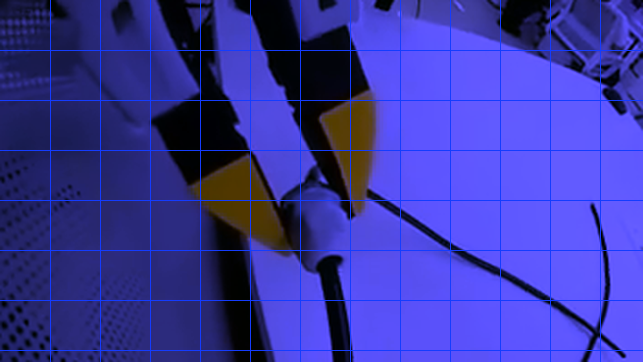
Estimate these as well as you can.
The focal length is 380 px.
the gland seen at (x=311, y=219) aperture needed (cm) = 2.1
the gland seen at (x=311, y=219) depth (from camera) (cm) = 12.3
